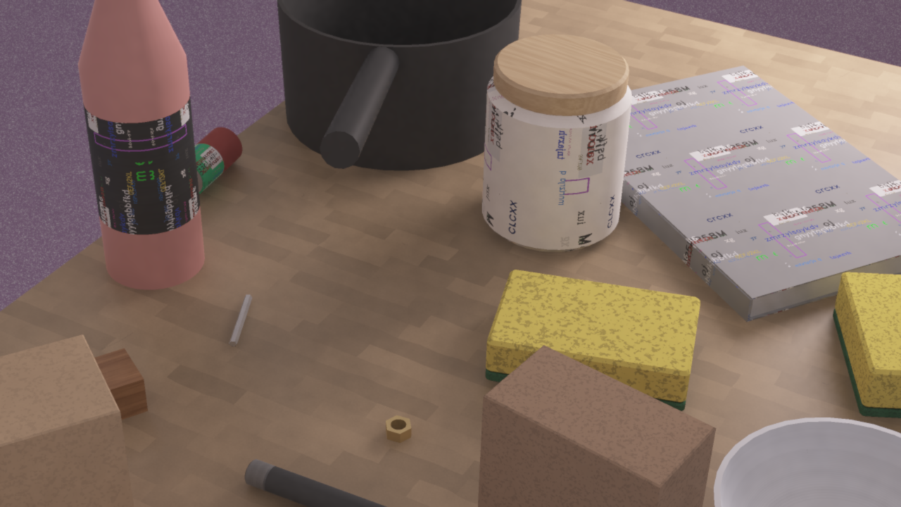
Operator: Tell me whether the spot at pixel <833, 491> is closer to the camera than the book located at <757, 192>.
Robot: Yes.
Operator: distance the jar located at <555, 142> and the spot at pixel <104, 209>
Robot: ~26.9 centimetres
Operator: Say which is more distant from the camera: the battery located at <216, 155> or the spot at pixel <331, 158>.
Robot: The battery located at <216, 155>, it's more distant.
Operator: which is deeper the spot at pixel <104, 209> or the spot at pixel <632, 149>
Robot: That's the spot at pixel <632, 149>.
